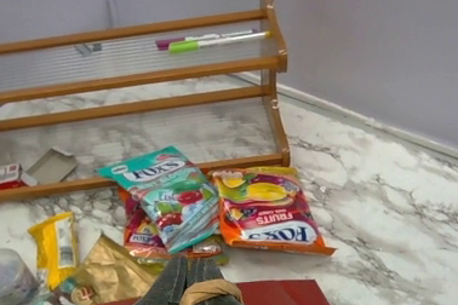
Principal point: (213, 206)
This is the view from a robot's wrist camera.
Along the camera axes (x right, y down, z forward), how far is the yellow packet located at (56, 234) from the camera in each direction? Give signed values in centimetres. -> [-20.3, 3.5, 61.7]
